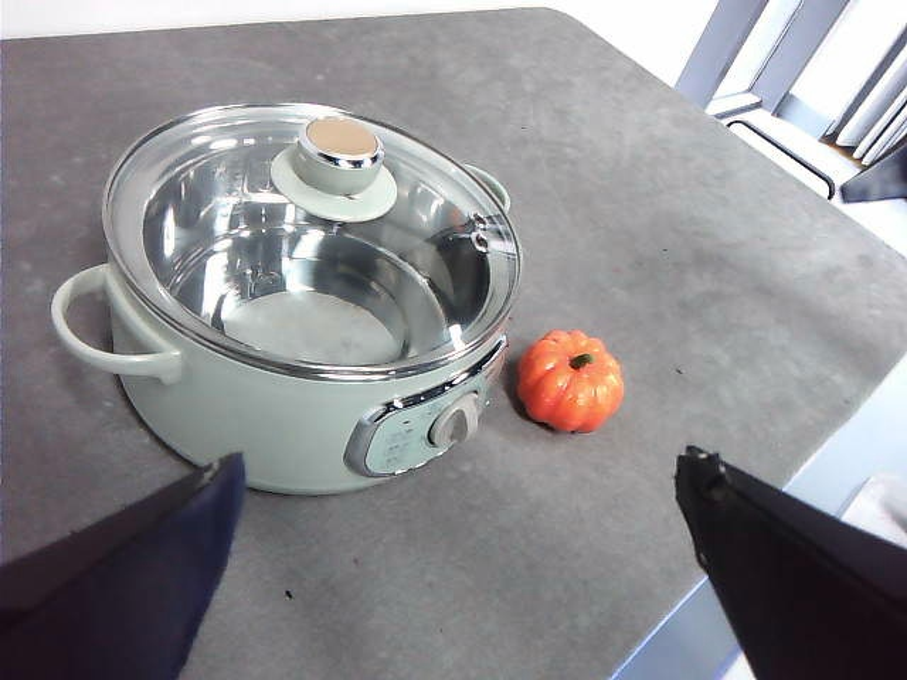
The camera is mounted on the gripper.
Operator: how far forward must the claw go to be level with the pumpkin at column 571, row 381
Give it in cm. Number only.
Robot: 32.5
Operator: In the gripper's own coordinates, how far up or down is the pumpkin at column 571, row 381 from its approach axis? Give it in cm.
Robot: down 12.5
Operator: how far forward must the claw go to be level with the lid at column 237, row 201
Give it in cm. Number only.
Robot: 33.6
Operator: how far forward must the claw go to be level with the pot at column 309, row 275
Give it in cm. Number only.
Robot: 38.8
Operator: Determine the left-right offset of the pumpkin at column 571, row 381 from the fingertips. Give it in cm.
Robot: right 8.1
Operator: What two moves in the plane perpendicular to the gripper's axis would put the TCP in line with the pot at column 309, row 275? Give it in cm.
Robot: left 12.4, then down 6.0
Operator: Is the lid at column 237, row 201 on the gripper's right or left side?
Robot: left
